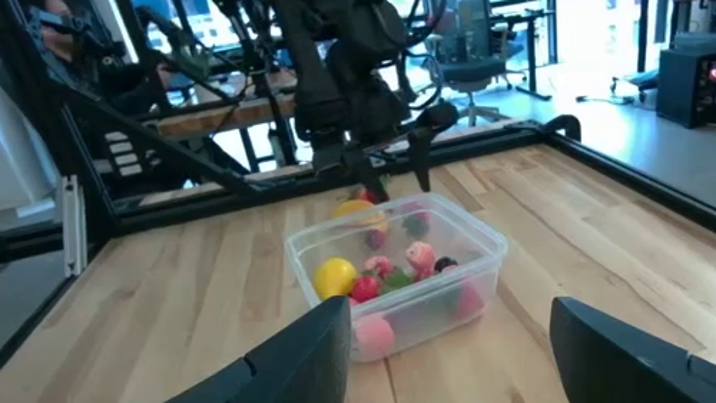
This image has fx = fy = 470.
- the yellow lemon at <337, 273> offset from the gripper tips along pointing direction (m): 0.295
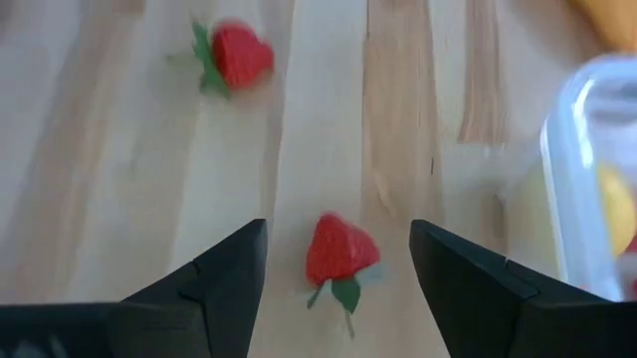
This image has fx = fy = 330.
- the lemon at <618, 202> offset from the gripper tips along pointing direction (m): 0.028
